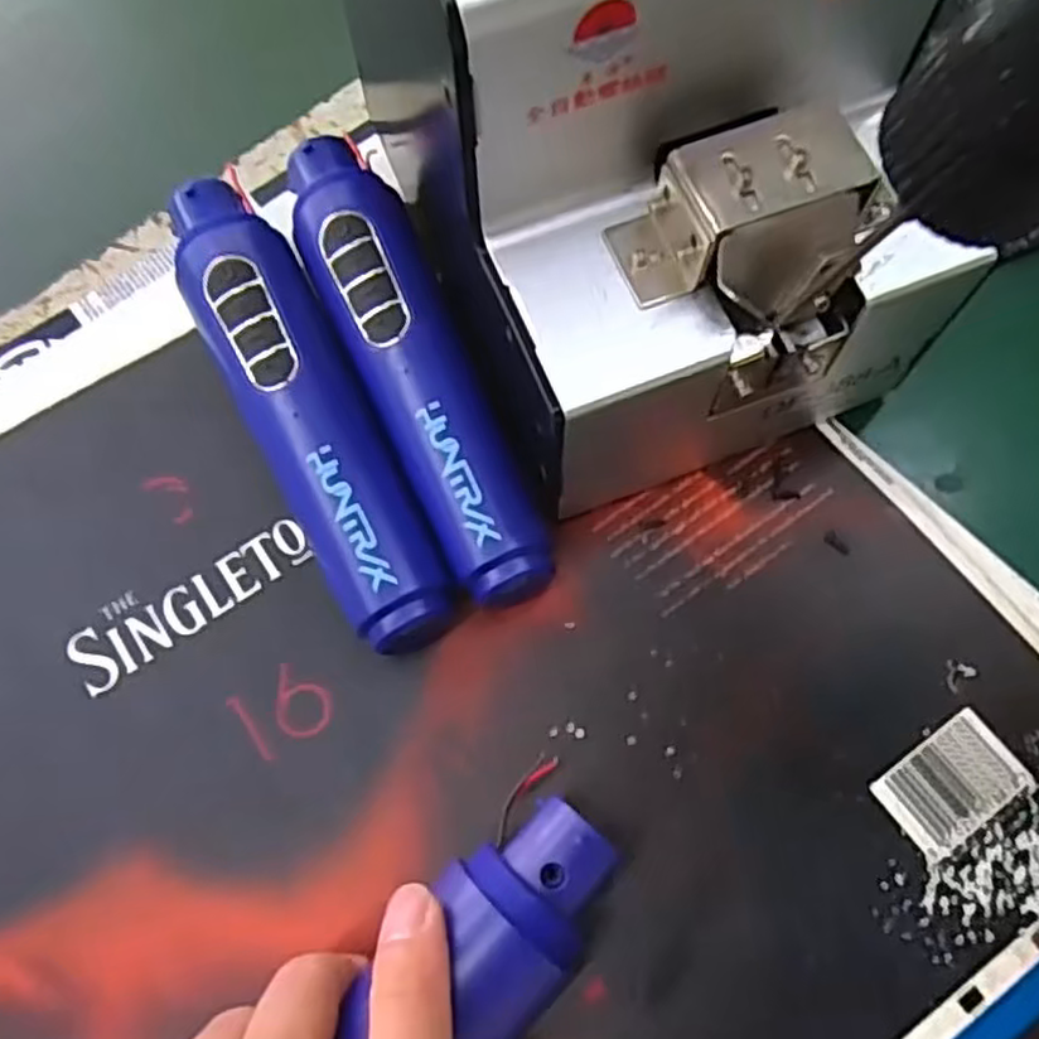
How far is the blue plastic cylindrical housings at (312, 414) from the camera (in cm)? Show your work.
Opposite edges: (191, 182), (423, 643)
True size ~ 16.8 cm
Apparent size = sqrt((423 - 191)**2 + (643 - 182)**2) = 516 px
Focal length ~ 880 px
Distance = focal length * true size / apparent size = 880 * 16.8 / 516 = 28.7 cm
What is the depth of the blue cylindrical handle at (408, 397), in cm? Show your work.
Opposite edges: (310, 138), (518, 601)
True size ~ 16.7 cm
Apparent size = sqrt((518 - 310)**2 + (601 - 138)**2) = 508 px
Distance = focal length * true size / apparent size = 880 * 16.7 / 508 = 28.9 cm
